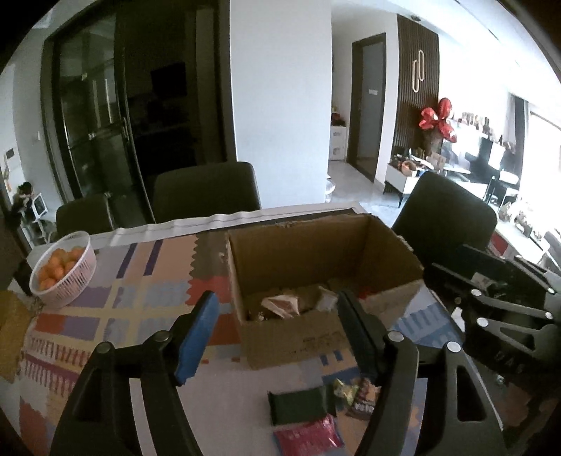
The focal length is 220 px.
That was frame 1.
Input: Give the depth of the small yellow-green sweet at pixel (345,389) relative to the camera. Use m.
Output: 0.230 meters
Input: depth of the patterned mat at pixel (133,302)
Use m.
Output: 0.363 meters
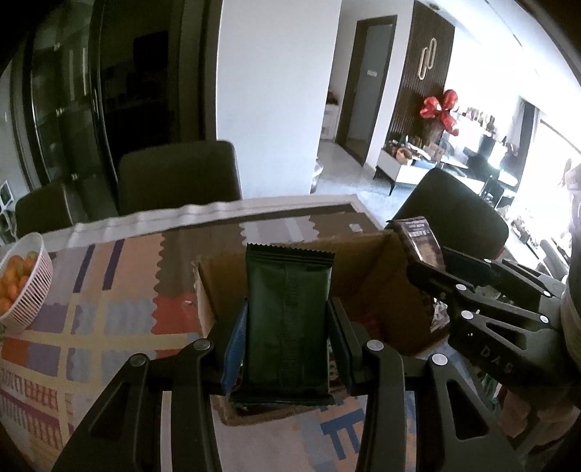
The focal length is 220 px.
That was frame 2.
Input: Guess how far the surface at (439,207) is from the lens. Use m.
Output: 0.603 meters
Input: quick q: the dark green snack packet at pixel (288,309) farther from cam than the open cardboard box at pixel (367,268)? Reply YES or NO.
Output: NO
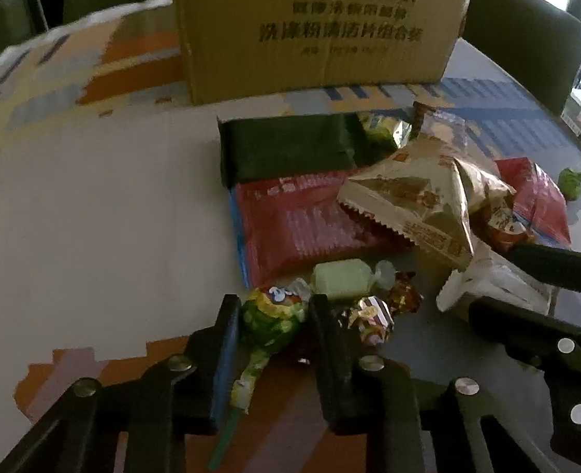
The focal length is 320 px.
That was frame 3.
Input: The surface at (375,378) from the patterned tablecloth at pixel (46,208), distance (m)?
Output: 0.201 meters
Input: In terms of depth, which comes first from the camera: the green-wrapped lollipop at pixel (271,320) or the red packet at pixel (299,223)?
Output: The green-wrapped lollipop
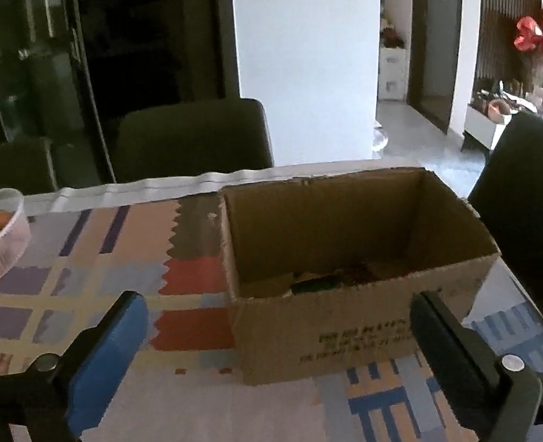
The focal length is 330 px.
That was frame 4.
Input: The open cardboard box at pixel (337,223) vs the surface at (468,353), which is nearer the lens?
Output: The surface at (468,353)
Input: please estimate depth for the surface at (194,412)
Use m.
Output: 0.289 meters
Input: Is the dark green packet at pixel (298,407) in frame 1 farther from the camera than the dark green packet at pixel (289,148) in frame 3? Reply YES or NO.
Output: YES
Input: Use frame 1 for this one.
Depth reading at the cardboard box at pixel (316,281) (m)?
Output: 0.392 meters
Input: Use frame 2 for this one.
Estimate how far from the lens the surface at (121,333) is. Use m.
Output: 0.261 meters
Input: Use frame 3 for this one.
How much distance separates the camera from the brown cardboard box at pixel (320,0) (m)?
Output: 0.165 meters
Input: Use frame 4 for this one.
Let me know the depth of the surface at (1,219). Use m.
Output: 0.469 meters
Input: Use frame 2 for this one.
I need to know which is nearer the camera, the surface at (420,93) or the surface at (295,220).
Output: The surface at (295,220)
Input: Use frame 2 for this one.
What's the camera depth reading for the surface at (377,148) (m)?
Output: 2.286 meters
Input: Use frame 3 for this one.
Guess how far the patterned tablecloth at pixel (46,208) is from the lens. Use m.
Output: 0.157 meters
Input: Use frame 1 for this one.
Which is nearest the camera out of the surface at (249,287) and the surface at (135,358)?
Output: The surface at (135,358)
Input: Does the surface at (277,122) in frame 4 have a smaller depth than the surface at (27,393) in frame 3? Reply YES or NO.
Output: NO
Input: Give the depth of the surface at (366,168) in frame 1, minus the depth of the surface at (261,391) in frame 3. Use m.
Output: 2.961 meters
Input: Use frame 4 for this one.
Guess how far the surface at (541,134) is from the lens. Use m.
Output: 0.576 meters
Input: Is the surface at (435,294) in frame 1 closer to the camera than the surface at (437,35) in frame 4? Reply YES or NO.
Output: YES
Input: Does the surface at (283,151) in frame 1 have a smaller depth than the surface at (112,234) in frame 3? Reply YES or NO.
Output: NO
